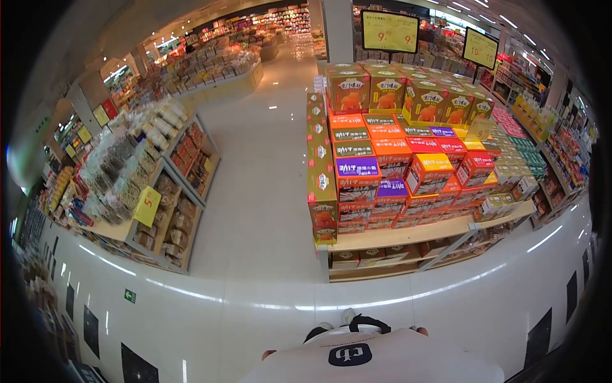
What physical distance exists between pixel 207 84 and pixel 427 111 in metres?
4.294

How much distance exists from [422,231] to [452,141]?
1.340 ft

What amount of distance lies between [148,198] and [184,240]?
636mm

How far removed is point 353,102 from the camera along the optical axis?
2.080ft

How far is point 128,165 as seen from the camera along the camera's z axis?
1.042 metres

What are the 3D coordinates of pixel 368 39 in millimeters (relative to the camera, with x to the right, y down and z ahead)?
(294, -704, 679)

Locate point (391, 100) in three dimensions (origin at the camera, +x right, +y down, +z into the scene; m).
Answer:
(0.313, -0.329, 0.616)

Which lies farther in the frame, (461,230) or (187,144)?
(187,144)

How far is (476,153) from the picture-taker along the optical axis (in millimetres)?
504

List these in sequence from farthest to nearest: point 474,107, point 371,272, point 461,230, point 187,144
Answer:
point 187,144, point 371,272, point 461,230, point 474,107

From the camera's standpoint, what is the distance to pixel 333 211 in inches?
22.68

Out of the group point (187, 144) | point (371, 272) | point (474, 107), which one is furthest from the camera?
point (187, 144)

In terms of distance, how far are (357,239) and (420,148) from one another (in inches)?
17.00

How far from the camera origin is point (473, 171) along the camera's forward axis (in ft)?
1.588

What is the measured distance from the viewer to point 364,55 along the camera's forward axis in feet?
10.358

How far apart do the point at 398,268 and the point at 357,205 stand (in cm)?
102.1

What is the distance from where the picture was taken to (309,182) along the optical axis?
0.577 meters

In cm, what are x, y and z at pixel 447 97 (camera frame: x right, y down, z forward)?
(49.3, -32.0, 49.4)

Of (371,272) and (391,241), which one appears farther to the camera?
(371,272)

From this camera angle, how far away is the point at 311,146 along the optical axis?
68.0 cm

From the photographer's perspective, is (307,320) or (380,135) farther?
(307,320)

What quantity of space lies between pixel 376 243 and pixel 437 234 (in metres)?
0.322

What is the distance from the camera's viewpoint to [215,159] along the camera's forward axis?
7.781 ft
